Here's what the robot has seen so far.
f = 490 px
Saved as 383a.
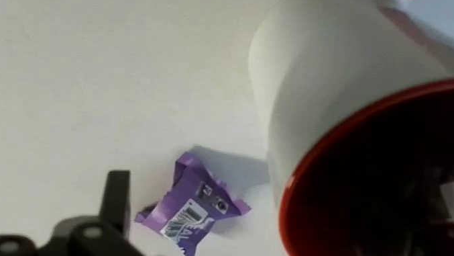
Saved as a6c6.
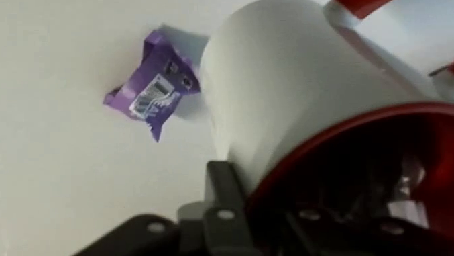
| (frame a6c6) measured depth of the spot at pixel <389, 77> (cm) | 15.4 |
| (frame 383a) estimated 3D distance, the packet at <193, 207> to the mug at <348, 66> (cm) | 13.5 |
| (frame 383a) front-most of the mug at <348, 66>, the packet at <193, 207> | mug |
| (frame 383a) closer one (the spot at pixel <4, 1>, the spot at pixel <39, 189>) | spot at pixel <4, 1> |
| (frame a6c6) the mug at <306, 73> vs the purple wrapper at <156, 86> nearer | mug |
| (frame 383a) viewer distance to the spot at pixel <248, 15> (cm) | 23.7 |
